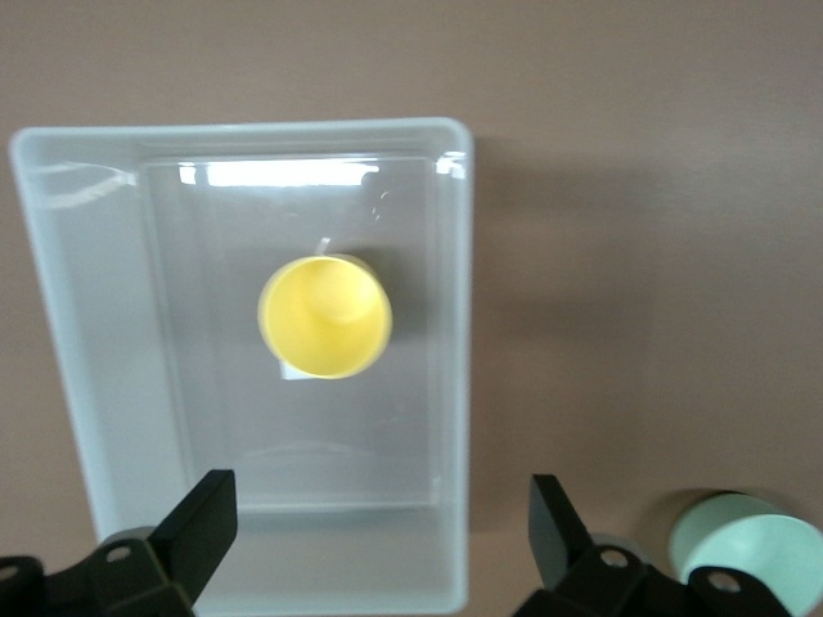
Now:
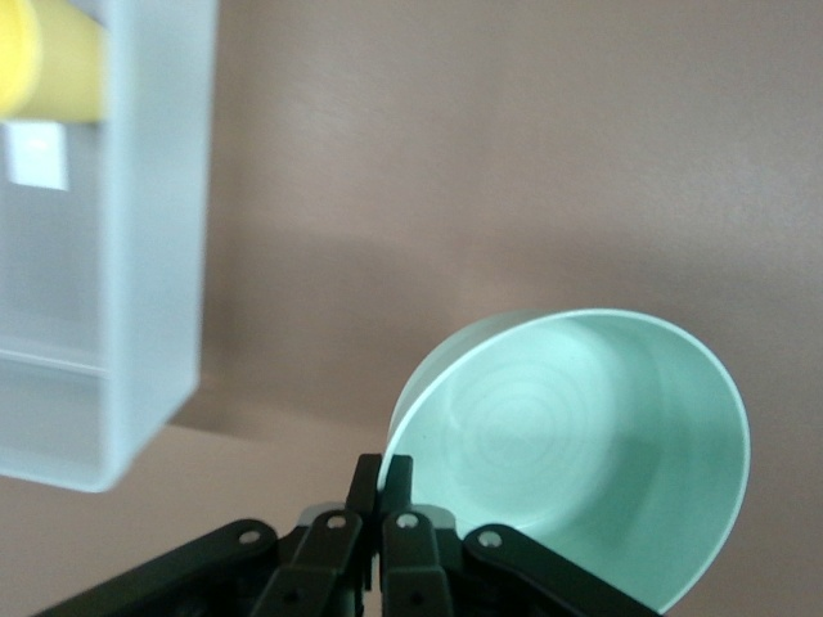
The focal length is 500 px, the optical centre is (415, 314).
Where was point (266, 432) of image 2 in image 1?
[499, 525]
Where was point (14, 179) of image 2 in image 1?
[283, 376]
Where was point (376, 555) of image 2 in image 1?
on the gripper
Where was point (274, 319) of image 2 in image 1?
[500, 441]
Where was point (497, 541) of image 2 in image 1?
on the gripper
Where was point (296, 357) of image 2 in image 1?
[519, 465]
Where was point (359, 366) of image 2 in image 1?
[569, 462]
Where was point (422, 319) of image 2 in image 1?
[616, 419]
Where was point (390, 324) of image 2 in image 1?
[591, 427]
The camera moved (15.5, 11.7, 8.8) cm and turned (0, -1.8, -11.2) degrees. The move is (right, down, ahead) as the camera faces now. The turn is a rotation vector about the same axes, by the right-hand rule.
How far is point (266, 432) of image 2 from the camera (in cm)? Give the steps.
Same point in image 1: (499, 525)
Lens distortion: small
With the camera's turn undone = (499, 525) rotated by (0, 1.8, 11.2) degrees = (472, 540)
Parallax in x = 472 - 266 = 206 px
Pixels from centre = 472 - 415 = 57 px
Depth = (focal length * move right - pixels from centre * move ahead) / parallax = (500 * 15.5 - 57 * 8.8) / 206 = (7750 - 501.6) / 206 = 7248.4 / 206 = 35.2 cm
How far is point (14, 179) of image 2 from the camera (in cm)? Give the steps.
Same point in image 1: (283, 376)
Lens distortion: small
With the camera's turn undone = (283, 376) rotated by (0, 1.8, 11.2) degrees = (290, 350)
Parallax in x = 290 - 14 = 276 px
Pixels from centre = 290 - 415 = -125 px
Depth = (focal length * move right - pixels from centre * move ahead) / parallax = (500 * 15.5 - (-125) * 8.8) / 276 = (7750 - (-1100)) / 276 = 8850 / 276 = 32.1 cm
